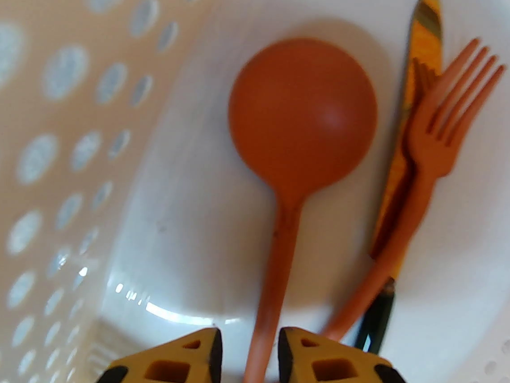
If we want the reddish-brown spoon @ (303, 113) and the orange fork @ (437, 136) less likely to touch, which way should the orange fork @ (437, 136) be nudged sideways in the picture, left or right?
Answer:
Right.
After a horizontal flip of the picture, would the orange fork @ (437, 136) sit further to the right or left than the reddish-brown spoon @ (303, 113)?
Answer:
Left.
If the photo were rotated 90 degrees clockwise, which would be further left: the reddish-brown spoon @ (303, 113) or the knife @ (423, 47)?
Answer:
The reddish-brown spoon.
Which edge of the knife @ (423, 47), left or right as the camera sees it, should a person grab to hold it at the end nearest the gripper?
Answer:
Left.
